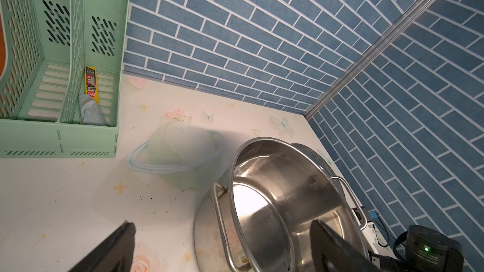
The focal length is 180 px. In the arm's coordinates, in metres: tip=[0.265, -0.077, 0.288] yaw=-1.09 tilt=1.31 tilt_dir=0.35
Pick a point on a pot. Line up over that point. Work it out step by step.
Pot: pixel (274, 191)
Where the gripper would land: below the image
Offset right in the image: about 0.254 m
Offset up in the image: about 0.174 m
Image right, in the arm's axes = (cos(yaw), sin(yaw)) = (cos(-1.09), sin(-1.09)) = (0.462, -0.887)
Image up, in the arm's axes = (-sin(yaw), cos(yaw)) = (0.887, 0.462)
Move = offset right * image right + offset up * image up = 0.254 * (0.462, -0.887) + 0.174 * (0.887, 0.462) = (0.272, -0.145) m
New position = tip + move = (0.265, -0.077) + (0.272, -0.145) = (0.537, -0.222) m
Distance to move = sqrt(0.272^2 + (-0.145)^2) = 0.308 m
Lined up to begin with (within 0.02 m)? 0.308 >= 0.02, so no
